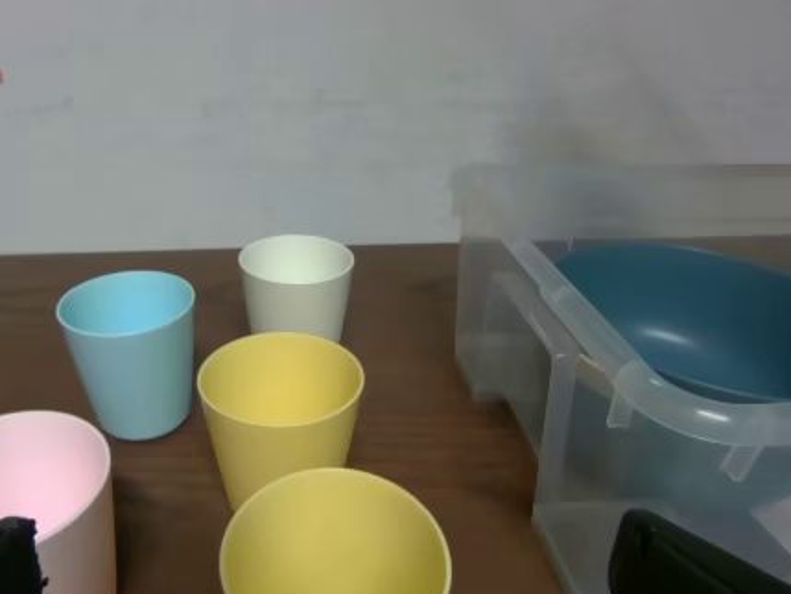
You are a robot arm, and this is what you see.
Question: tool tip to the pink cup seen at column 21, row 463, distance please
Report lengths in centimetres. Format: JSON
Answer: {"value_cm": 21}

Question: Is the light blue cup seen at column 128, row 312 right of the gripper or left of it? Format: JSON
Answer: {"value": "left"}

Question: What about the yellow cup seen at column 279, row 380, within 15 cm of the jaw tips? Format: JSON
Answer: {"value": false}

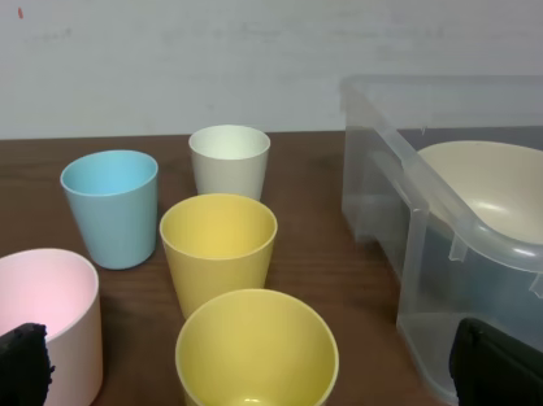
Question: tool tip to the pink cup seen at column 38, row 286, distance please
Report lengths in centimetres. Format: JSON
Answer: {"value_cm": 21}

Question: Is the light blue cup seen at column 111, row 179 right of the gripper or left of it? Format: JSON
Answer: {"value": "left"}

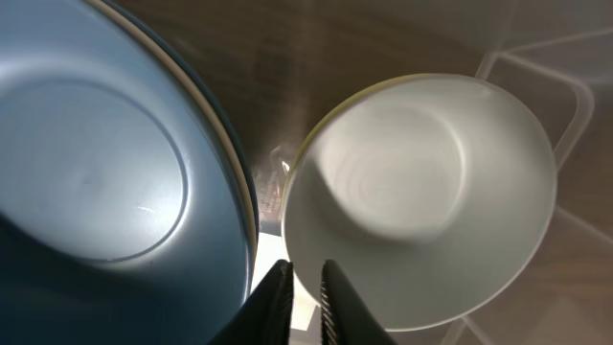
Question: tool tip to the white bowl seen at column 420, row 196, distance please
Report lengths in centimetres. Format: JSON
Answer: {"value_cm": 11}

